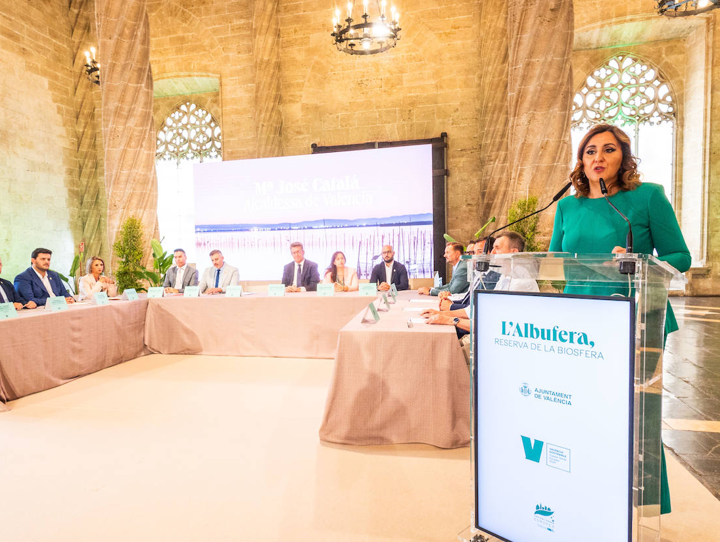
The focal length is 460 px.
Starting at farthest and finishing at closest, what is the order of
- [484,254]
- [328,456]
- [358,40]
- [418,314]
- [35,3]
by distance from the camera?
1. [35,3]
2. [358,40]
3. [418,314]
4. [328,456]
5. [484,254]

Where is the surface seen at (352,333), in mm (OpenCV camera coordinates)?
(-52, 362, 2654)

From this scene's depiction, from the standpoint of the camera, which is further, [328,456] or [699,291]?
[699,291]

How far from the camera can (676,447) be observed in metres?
2.75

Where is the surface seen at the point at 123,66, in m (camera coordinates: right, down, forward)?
(-3.44, -2.97, 6.49)

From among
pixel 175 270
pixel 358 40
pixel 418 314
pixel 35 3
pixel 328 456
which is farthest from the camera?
pixel 35 3

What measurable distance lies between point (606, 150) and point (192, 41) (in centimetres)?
1141

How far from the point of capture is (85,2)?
10752mm

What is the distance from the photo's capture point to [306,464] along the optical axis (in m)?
2.40

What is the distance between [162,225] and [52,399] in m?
9.64

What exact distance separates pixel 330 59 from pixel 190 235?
5.69 metres

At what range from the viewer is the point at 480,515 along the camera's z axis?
5.17 feet

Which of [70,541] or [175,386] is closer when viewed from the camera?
[70,541]

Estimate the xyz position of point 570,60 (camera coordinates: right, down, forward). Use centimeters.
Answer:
(225, -227, 521)

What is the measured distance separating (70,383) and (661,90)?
12556mm

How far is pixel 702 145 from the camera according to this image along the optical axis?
10.1 metres

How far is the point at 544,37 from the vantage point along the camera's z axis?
5088 mm

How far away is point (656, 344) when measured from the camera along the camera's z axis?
1.32 metres

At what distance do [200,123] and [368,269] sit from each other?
6.76 m

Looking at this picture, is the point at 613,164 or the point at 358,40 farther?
the point at 358,40

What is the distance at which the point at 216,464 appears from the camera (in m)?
2.39

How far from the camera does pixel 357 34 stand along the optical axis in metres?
7.80

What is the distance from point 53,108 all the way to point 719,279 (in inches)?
586
